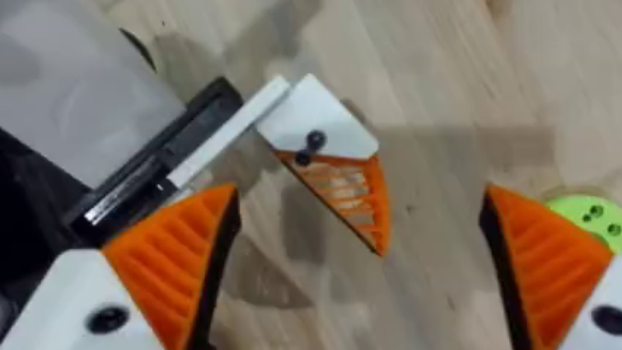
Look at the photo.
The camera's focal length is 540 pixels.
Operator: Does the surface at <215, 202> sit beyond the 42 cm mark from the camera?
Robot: no
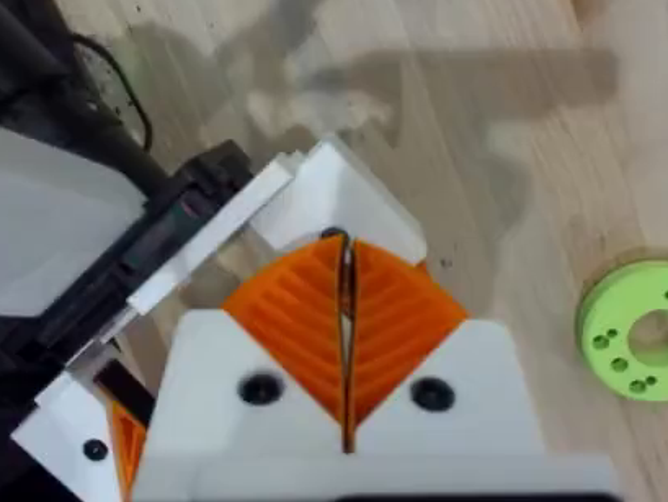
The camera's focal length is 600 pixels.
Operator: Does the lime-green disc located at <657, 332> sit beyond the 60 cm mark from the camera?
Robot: no
